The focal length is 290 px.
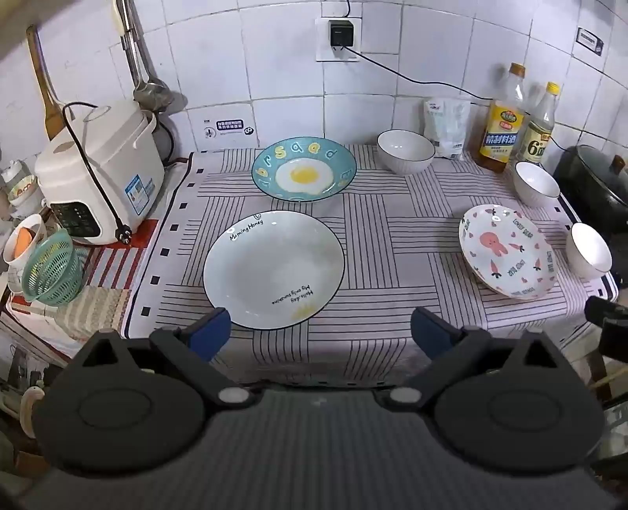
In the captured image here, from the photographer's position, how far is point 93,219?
0.398 metres

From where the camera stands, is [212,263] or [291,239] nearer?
[212,263]

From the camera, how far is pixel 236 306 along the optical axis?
380mm

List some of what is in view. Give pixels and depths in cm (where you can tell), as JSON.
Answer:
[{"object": "white plate", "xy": [273, 268], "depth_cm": 43.2}, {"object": "bottles", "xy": [539, 131], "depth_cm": 48.4}, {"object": "pink rabbit plate", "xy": [508, 251], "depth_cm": 42.6}, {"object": "green basket", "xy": [53, 267]}, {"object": "blue fried-egg plate", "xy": [304, 169], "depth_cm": 57.5}, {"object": "rice cooker", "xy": [100, 173], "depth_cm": 36.5}]

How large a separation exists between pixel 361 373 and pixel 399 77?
560 millimetres

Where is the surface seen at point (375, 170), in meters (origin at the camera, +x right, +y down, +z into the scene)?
(0.122, -0.138, 0.578)

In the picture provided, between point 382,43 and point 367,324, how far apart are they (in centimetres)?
49.8

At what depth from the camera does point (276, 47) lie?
469mm

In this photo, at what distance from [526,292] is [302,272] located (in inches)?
14.04

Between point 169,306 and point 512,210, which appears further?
point 512,210

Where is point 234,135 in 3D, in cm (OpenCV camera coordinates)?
(-18.5, -23.3, 62.0)

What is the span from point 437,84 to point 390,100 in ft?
0.363

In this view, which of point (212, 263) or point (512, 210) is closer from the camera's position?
point (212, 263)

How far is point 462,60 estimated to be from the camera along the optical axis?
0.468 m

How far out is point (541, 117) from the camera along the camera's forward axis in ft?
1.545

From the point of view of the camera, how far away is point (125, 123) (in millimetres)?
402

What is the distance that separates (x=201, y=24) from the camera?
0.416 metres

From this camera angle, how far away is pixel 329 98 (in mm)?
559
